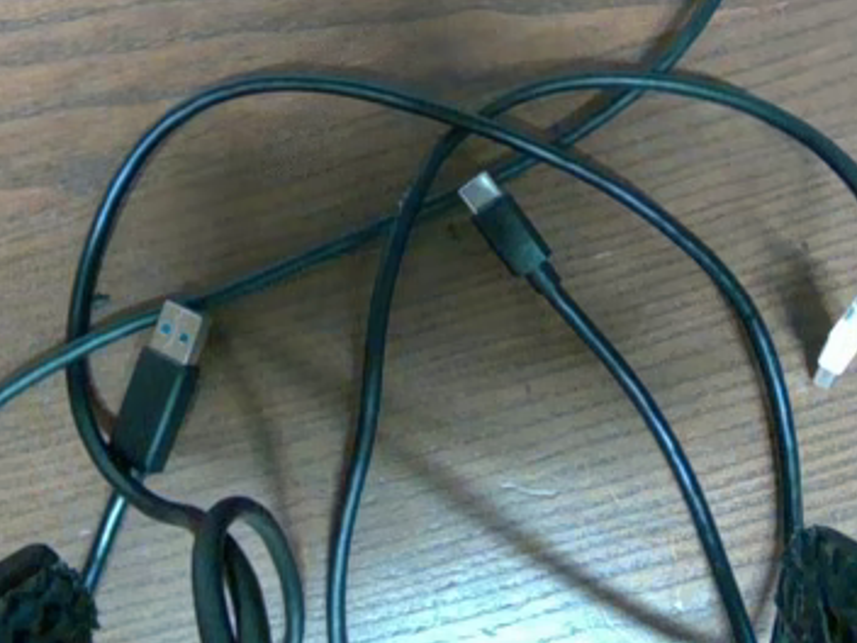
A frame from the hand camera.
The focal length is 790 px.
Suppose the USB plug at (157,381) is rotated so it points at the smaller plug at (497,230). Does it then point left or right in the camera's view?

Right

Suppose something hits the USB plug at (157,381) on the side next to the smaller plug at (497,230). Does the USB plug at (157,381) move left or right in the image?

Left

